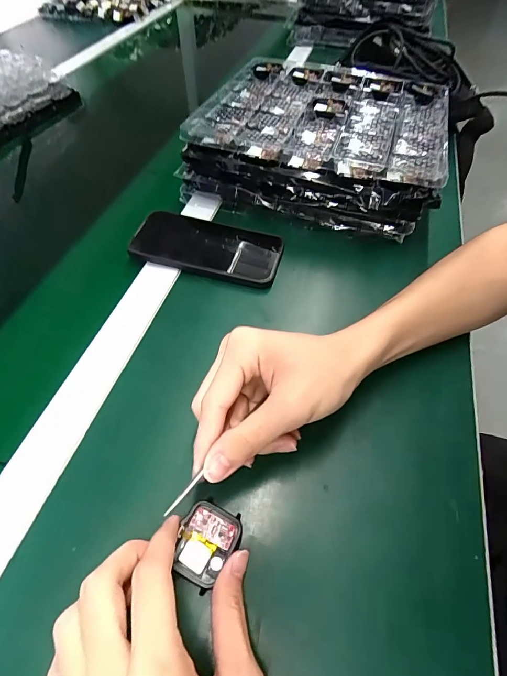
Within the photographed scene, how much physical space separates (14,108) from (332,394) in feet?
2.343

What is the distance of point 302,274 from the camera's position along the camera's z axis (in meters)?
0.413

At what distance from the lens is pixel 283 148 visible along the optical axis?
0.393m

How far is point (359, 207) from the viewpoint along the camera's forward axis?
39.2 centimetres

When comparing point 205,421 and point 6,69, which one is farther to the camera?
point 6,69

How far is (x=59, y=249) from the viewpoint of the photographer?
1.649 ft

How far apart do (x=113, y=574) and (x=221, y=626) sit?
65 mm

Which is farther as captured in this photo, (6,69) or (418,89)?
(6,69)

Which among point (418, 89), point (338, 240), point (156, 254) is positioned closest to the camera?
point (156, 254)

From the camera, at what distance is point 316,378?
0.777 feet

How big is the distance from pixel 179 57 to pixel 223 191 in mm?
1254

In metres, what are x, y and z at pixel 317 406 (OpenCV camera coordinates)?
(0.042, 0.045, 0.238)

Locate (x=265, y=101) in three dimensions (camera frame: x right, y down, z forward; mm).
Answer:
(15, -304, 470)

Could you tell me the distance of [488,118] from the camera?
0.547 m

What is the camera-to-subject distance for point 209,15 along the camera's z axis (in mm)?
1265

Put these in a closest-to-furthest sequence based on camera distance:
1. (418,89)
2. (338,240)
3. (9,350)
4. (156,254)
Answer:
(156,254)
(338,240)
(418,89)
(9,350)

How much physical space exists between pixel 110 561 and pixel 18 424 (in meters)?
0.479

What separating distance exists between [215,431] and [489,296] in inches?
10.41

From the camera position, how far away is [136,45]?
3.826ft

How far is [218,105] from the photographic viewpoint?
1.479 feet

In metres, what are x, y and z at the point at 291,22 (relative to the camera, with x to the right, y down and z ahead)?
(0.086, -0.701, 0.810)

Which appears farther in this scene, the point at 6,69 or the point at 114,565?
the point at 6,69

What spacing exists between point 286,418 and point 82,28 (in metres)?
1.281
